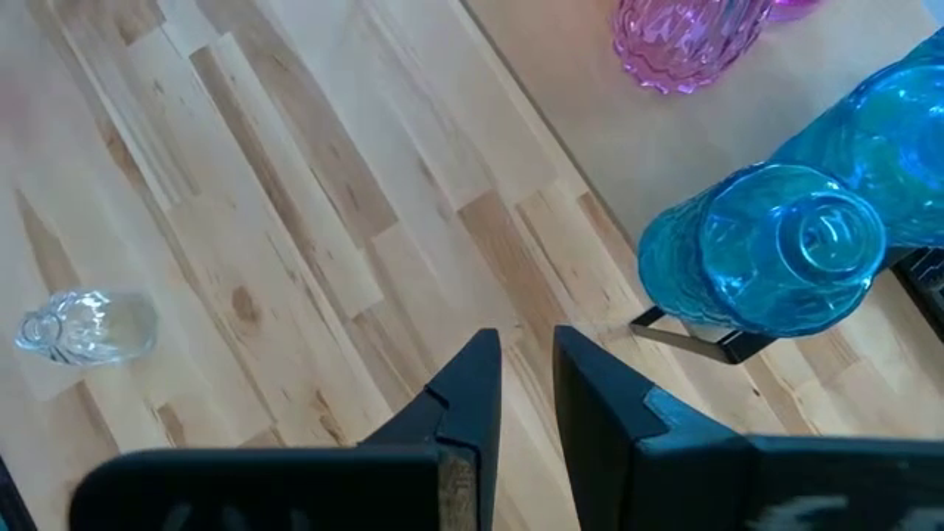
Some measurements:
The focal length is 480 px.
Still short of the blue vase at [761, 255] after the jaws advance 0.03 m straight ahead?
Yes.
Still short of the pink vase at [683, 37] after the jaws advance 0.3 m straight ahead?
No.
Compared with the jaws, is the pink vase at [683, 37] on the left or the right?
Right.
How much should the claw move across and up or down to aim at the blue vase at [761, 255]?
0.077 m to the right, then 0.006 m up.
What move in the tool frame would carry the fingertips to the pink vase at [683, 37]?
0.081 m to the right, then 0.077 m up, then 0.144 m forward.
